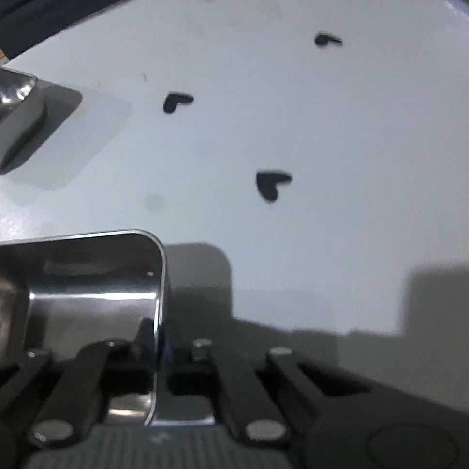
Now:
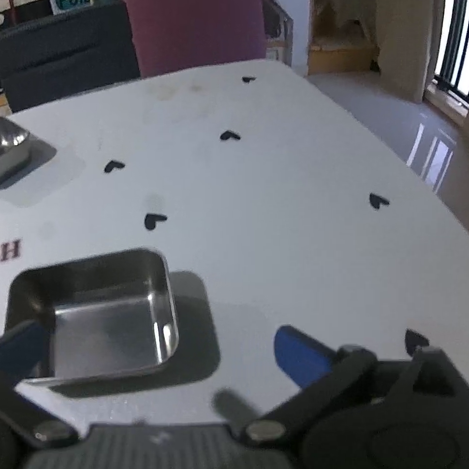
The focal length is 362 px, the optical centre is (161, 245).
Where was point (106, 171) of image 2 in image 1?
[167, 111]
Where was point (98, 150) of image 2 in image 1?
[145, 83]
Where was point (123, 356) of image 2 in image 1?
hidden
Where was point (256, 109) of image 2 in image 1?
[340, 3]
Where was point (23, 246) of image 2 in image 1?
hidden
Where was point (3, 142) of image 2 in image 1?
[4, 100]
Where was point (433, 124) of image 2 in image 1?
[464, 13]
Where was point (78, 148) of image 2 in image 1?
[112, 85]
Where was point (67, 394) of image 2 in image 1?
out of view
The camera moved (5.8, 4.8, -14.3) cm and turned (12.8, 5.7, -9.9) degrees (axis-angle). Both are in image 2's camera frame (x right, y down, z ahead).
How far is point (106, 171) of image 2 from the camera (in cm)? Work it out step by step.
In image 1: (167, 111)
Lens distortion: too large to triangulate
Estimated depth ≈ 44.7 cm
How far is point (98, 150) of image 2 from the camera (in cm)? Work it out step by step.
In image 1: (145, 83)
Lens distortion: too large to triangulate
Estimated depth ≈ 48.2 cm
